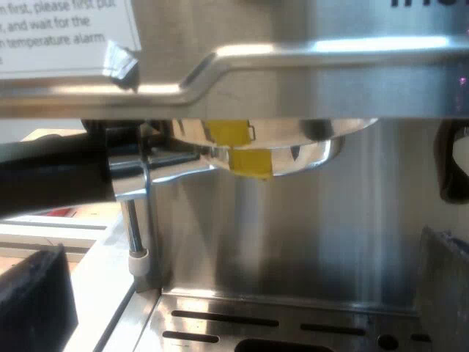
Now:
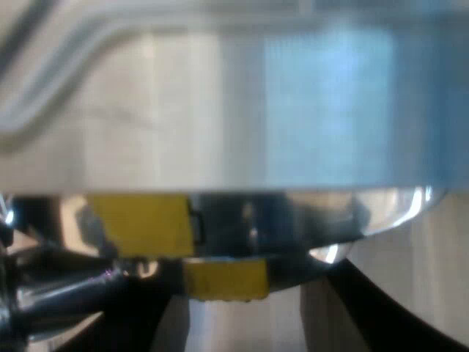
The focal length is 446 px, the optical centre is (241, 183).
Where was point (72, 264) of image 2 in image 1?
[171, 150]
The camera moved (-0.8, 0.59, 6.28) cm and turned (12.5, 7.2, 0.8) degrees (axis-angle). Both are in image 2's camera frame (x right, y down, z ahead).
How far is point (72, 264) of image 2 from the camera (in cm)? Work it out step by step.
Same point in image 1: (171, 150)
Lens distortion: small
Corrected for the turn = (171, 150) rotated by (-12.5, -7.2, -0.8) degrees = (111, 250)
Parallax in x = 111 − 72 = 39 px
Pixels from centre = 111 − 241 = -130 px
Depth = (focal length × move right − pixels from centre × move ahead) / parallax = (446 × (-0.8) − (-130) × 6.28) / 39 = (-356.8 − (-816.4)) / 39 = 459.6 / 39 = 11.8 cm
